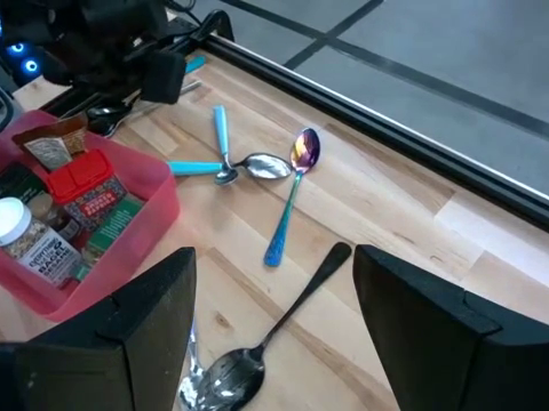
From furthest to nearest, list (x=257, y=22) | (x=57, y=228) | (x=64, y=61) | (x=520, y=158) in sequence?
1. (x=257, y=22)
2. (x=520, y=158)
3. (x=57, y=228)
4. (x=64, y=61)

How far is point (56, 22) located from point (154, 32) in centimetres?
8.8

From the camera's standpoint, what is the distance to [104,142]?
410mm

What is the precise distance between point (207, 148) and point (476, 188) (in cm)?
31.3

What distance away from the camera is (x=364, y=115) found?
0.472 meters

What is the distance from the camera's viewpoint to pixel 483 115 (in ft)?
5.318

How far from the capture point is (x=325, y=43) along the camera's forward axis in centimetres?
199.6

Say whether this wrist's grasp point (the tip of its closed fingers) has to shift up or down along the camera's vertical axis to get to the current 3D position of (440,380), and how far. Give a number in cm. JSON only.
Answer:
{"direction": "down", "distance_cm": 1.7}

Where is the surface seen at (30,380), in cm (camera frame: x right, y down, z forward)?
(-2.6, 1.9, 3.7)

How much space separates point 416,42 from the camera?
1.937 metres

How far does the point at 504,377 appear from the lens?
2.38 inches

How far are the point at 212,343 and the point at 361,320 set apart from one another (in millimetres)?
139

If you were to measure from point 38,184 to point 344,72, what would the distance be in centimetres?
170.6

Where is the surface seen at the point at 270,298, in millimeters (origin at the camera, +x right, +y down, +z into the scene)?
(-5, 91, 364)

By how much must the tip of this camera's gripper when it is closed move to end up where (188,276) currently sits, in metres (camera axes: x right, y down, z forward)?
(-0.024, 0.000, -0.017)

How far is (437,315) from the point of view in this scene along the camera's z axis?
0.076m

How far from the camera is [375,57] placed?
6.226 feet

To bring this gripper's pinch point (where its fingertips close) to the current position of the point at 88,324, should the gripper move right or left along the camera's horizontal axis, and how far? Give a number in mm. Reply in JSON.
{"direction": "left", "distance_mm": 34}

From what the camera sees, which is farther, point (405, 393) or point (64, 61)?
point (64, 61)

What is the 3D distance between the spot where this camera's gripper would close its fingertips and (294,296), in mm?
263

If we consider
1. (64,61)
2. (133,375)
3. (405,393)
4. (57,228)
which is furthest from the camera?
(57,228)

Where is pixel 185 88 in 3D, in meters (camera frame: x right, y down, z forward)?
(-0.135, -0.177, 0.554)

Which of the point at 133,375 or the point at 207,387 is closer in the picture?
the point at 133,375

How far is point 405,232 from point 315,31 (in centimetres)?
195.6

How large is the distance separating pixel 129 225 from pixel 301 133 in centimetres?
24.5

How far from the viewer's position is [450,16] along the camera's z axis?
2.030m

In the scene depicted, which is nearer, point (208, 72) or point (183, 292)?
point (183, 292)
